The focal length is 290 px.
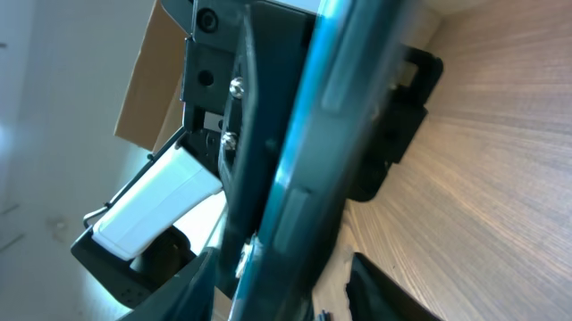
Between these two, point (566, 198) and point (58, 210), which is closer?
point (566, 198)

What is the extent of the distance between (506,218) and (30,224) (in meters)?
3.892

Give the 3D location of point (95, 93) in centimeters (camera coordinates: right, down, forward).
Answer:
(-175.0, -62.0, 267.3)

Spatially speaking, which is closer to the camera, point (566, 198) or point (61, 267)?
point (566, 198)

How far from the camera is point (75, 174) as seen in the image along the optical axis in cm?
284.5

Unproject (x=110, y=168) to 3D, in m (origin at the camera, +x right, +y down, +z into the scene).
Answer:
(-1.712, 0.092, 2.852)

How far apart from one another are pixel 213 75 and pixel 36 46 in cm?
335.4

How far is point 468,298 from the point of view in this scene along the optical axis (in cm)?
35.4

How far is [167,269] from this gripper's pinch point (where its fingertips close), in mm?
317

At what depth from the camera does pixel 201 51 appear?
0.121 meters

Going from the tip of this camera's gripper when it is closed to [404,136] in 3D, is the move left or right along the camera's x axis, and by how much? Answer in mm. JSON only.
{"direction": "right", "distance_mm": 51}

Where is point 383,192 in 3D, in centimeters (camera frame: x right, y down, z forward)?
(23.0, 7.4, 66.1)

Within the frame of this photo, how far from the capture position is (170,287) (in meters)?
0.066

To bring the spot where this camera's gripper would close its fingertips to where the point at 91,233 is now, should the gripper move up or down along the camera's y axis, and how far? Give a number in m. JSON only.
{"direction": "down", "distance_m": 0.043}

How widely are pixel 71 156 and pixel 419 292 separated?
3292mm

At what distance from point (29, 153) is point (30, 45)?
1000mm

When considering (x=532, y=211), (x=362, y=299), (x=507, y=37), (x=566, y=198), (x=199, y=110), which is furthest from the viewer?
(x=507, y=37)

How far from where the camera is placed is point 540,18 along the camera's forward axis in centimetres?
46.6

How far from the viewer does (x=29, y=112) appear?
2.664 metres

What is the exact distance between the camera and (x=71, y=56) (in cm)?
257.7

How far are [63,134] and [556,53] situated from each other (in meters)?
3.413

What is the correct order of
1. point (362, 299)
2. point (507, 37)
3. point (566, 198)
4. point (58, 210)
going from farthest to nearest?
point (58, 210)
point (507, 37)
point (566, 198)
point (362, 299)

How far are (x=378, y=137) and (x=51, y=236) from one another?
3.843 meters

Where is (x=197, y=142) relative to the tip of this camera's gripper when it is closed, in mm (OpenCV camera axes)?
(-65, -48, 125)

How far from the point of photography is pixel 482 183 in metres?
0.417

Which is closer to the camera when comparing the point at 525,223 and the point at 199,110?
the point at 199,110

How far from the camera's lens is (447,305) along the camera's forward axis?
37.6cm
